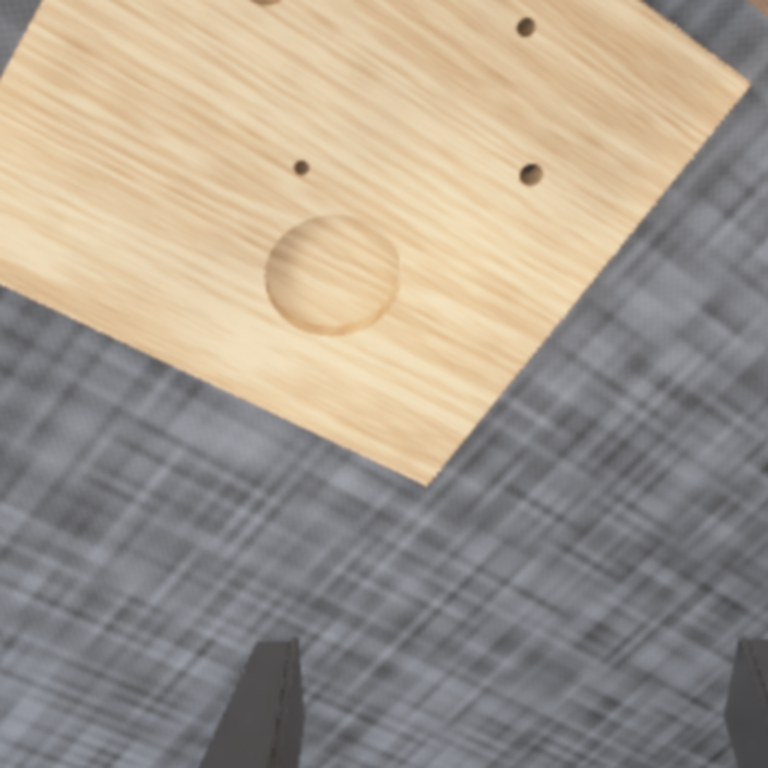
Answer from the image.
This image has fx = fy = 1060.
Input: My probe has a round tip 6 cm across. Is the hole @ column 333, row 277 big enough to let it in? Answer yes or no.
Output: No.
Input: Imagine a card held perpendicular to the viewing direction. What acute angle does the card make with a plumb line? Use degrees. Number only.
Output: 57
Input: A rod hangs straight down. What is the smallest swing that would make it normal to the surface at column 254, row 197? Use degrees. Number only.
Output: 0
